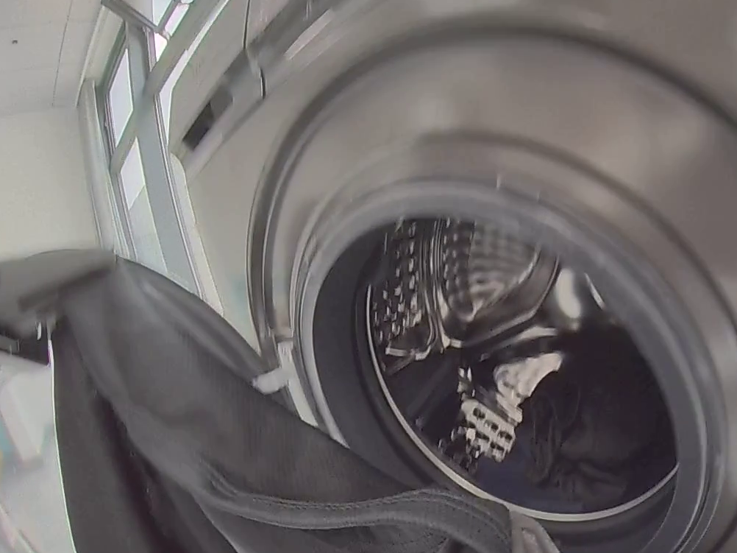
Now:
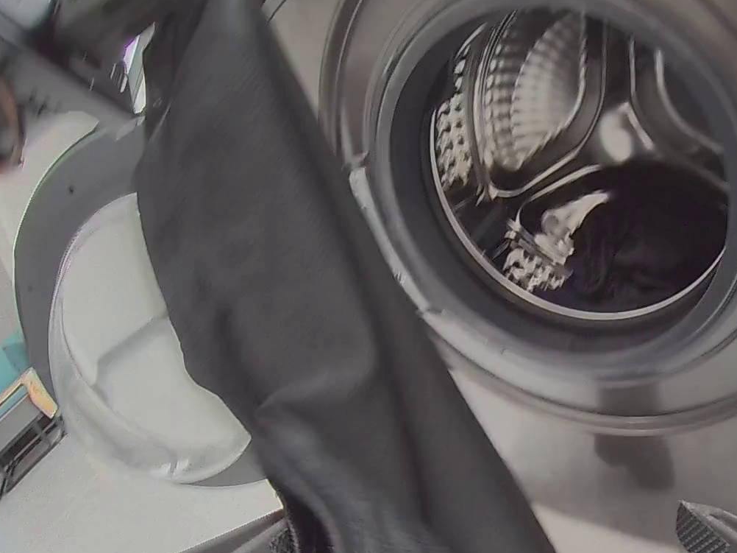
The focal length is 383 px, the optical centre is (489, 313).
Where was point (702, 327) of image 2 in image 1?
out of view
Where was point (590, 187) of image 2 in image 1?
[545, 347]
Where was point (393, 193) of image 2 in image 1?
[316, 376]
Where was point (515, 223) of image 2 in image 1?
[467, 374]
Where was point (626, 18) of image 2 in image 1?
[565, 248]
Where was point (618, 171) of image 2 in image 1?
[573, 337]
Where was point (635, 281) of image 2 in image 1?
[583, 473]
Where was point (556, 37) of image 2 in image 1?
hidden
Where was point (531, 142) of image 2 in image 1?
[485, 296]
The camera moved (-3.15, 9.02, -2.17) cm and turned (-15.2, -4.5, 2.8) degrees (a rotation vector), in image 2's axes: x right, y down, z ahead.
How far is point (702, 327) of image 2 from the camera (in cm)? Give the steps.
Match in image 1: out of view, so can't triangulate
Estimated depth: about 25.4 cm
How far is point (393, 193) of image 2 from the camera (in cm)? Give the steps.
Match in image 1: (316, 376)
Lens distortion: too large to triangulate
Estimated depth: about 34.9 cm
